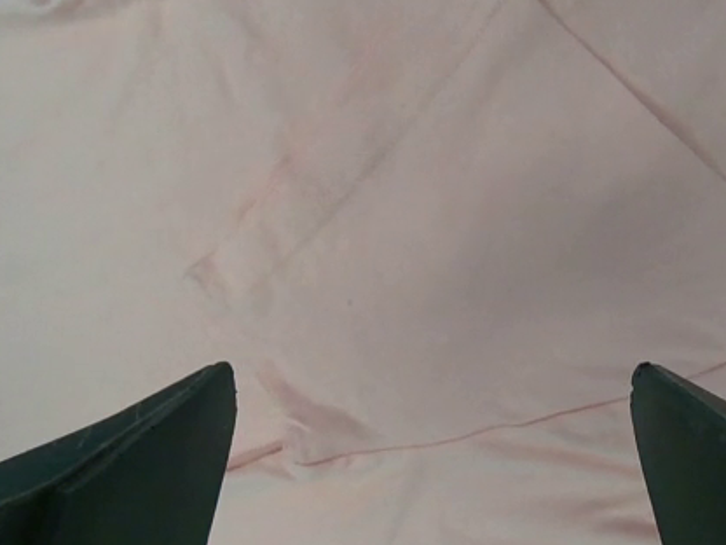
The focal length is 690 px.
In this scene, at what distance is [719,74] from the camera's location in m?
0.221

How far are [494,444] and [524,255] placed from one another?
0.081 m

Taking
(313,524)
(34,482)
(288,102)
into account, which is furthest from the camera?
(313,524)

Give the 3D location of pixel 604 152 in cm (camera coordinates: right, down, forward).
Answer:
(8.7, -4.3, 23.9)

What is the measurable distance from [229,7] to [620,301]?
188 mm

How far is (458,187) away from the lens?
0.261 meters

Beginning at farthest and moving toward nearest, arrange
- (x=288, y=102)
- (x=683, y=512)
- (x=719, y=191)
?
1. (x=288, y=102)
2. (x=719, y=191)
3. (x=683, y=512)

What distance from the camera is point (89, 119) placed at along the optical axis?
0.308 meters

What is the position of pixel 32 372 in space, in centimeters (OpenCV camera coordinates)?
(-16.2, 5.0, 35.4)

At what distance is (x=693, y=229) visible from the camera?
235 mm

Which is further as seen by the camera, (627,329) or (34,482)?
(627,329)

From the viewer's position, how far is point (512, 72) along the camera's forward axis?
244 millimetres

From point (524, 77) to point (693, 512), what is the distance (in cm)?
17.5

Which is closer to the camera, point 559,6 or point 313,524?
point 559,6

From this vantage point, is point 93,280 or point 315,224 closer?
point 315,224

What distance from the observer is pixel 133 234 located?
315 mm

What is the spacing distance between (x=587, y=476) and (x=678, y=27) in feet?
0.567

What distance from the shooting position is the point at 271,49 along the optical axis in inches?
10.76

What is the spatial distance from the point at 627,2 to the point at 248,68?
144 millimetres

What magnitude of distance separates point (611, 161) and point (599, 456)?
0.385 ft

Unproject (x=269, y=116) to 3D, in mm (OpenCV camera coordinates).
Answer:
(-36, -62, 280)

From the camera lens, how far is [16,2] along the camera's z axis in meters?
0.306

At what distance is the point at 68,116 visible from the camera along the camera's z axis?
31.1 centimetres
